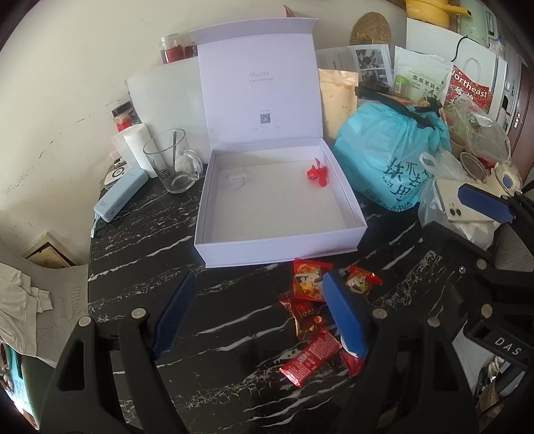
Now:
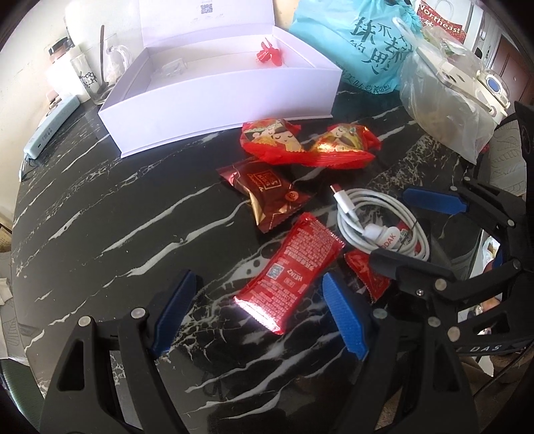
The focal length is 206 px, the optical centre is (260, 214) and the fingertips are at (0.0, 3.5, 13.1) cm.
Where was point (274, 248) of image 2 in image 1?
[303, 345]
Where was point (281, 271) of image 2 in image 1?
[305, 358]
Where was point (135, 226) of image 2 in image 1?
[222, 322]
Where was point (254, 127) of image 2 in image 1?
[302, 272]
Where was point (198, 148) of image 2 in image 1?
[263, 275]
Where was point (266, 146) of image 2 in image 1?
[308, 293]
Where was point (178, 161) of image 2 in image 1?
[250, 282]
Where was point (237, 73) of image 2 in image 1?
[293, 237]
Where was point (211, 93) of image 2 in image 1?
[276, 246]
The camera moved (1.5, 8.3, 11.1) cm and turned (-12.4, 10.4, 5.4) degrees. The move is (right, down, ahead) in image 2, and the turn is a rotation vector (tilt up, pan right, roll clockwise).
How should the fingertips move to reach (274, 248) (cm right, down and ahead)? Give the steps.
Same point in image 1: (303, 345)
Lens distortion: too large to triangulate
Estimated depth ≈ 13.1 cm
Right of the camera = (x − centre x) × depth ÷ focal length = (274 − 260) × 13.1 ÷ 206 = 0.9 cm
Down from the camera = (y − centre y) × depth ÷ focal length = (248 − 214) × 13.1 ÷ 206 = 2.2 cm
Offset = (right, down, depth) − fingertips = (0.9, 2.2, 13.1) − (0.0, 3.5, 13.1) = (0.9, -1.3, 0.0) cm
Between the fingers? maybe
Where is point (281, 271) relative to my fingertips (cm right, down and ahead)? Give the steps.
Same point in image 1: (305, 358)
Lens distortion: too large to triangulate
Estimated depth ≈ 11.4 cm
Right of the camera = (x − centre x) × depth ÷ focal length = (281 − 260) × 11.4 ÷ 206 = 1.2 cm
Down from the camera = (y − centre y) × depth ÷ focal length = (271 − 214) × 11.4 ÷ 206 = 3.2 cm
Offset = (right, down, depth) − fingertips = (1.2, 3.2, 11.4) − (0.0, 3.5, 13.1) = (1.2, -0.3, -1.7) cm
Between the fingers? yes
